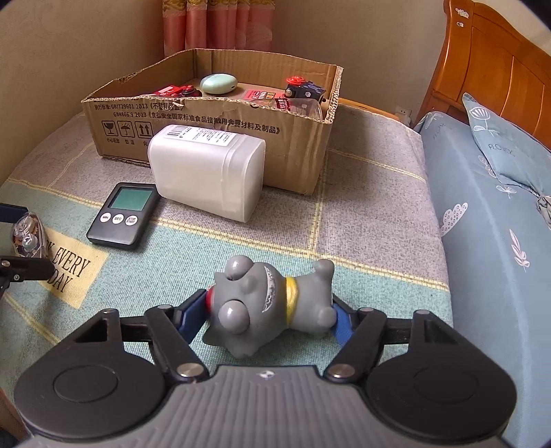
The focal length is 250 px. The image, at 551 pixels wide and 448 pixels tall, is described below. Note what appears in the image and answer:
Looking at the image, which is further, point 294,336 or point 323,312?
point 294,336

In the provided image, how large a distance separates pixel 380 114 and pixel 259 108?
0.31m

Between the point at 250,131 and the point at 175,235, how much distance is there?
0.327 ft

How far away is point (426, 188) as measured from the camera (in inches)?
10.42

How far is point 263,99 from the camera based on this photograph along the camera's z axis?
0.976 ft

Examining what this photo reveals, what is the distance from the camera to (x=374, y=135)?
32.4cm

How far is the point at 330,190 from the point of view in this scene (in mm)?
239

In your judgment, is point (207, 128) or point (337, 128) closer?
point (207, 128)

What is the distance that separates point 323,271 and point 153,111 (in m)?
0.19

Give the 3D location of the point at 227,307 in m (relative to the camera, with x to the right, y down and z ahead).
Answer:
(-0.016, 0.031, 0.106)

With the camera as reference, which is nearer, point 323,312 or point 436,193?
point 323,312

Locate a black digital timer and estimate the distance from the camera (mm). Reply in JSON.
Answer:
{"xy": [124, 216], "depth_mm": 191}

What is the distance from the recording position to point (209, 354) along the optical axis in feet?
0.46

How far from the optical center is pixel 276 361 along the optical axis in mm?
143

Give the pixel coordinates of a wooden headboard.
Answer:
(499, 75)

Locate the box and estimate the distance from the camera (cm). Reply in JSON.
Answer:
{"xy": [214, 120], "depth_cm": 18.5}

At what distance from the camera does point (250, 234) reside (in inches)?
7.85

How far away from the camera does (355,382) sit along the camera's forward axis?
5.3 cm

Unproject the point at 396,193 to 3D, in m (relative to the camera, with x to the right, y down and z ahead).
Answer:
(0.142, -0.047, 0.250)

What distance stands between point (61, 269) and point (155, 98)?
0.536ft

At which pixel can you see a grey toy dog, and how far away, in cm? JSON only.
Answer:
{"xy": [271, 304], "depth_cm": 11.2}

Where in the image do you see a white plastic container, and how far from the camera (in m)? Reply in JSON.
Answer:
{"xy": [206, 172], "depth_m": 0.169}
